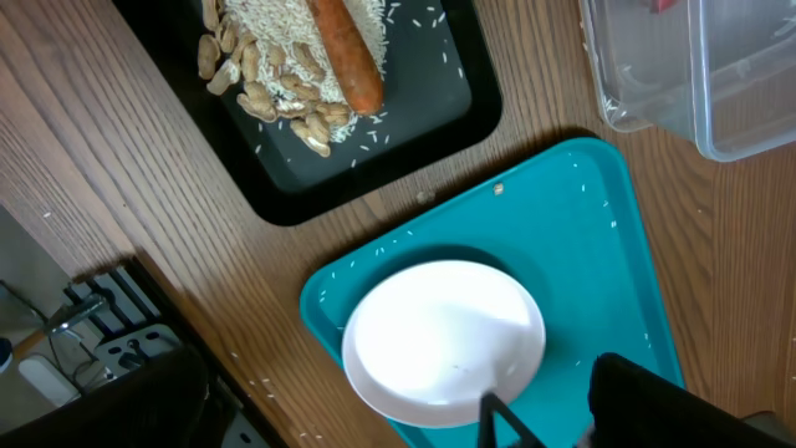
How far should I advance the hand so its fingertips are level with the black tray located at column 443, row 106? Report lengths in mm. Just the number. 238
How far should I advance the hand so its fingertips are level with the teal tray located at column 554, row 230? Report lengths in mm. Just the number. 250
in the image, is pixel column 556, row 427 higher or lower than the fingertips Lower.
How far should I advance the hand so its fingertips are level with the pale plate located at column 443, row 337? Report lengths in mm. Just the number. 236
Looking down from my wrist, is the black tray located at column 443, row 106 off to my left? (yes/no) No.
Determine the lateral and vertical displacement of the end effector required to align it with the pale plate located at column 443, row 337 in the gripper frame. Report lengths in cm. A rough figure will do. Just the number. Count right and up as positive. [4, -20]
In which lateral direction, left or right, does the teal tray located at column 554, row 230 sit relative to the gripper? right
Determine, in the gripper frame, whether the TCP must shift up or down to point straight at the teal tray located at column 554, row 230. down
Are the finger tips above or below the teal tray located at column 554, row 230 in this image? Below.
